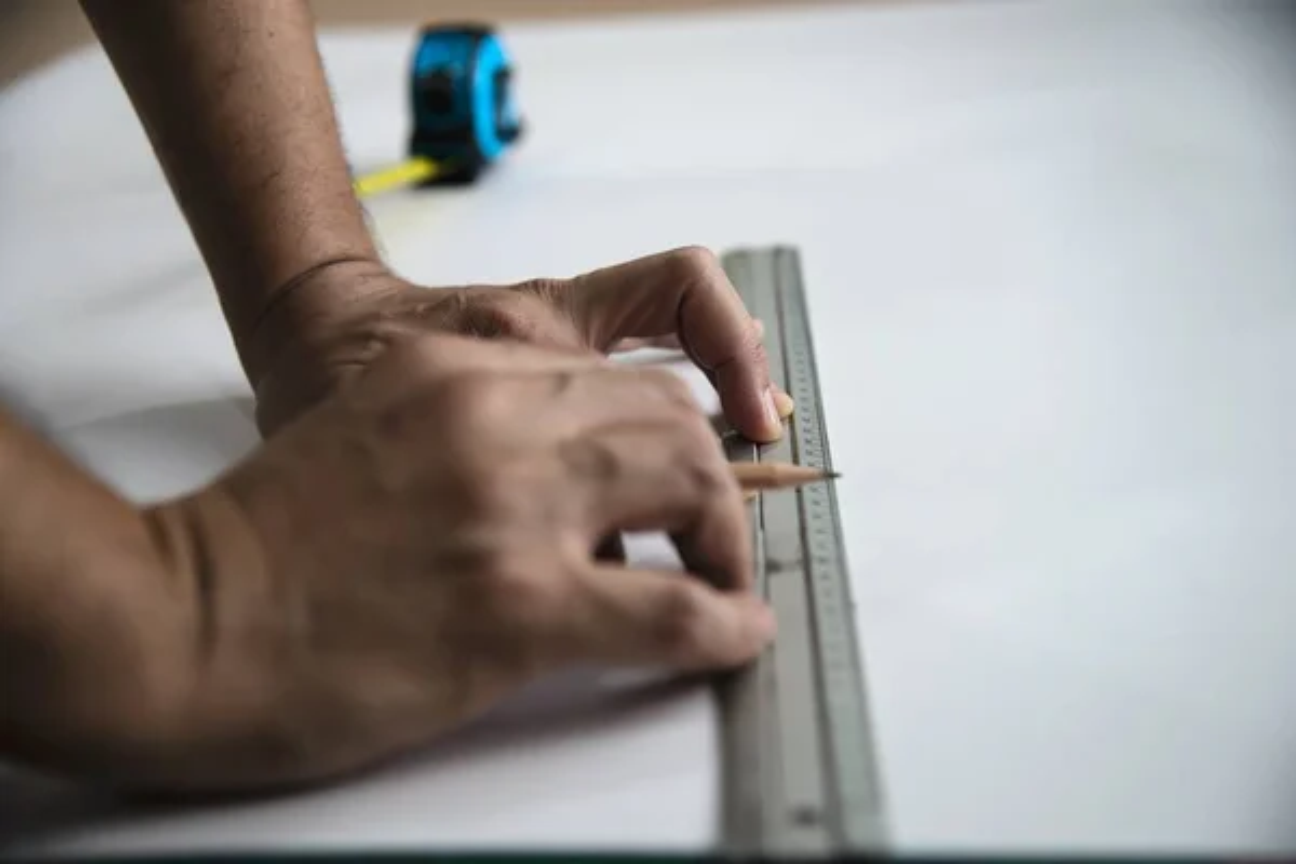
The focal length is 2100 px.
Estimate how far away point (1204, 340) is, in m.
0.84
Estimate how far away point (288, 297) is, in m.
0.78
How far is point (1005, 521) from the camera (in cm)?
72.4
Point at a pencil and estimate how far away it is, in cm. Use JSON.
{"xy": [776, 476], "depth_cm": 70.8}
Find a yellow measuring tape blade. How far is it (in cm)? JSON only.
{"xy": [396, 176], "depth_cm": 102.7}
